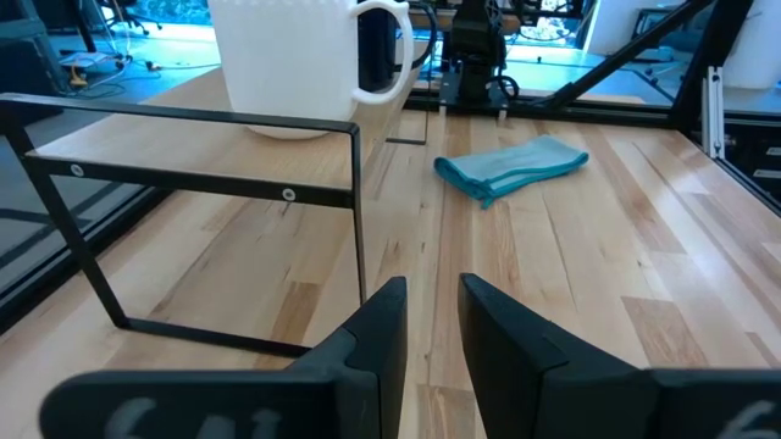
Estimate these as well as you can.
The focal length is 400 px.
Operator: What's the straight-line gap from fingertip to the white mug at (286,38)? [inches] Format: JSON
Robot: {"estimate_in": 6.6}
